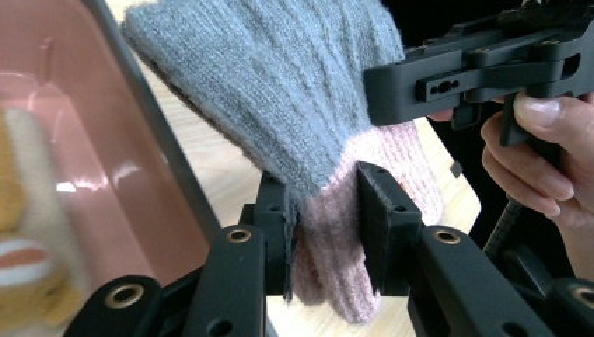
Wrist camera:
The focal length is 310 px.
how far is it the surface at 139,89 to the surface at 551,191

About 22.3 cm apart.

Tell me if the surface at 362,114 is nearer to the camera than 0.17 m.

Yep

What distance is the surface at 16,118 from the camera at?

That's 16.7 cm.

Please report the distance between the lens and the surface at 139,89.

Its depth is about 15.2 cm.

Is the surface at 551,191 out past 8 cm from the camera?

Yep

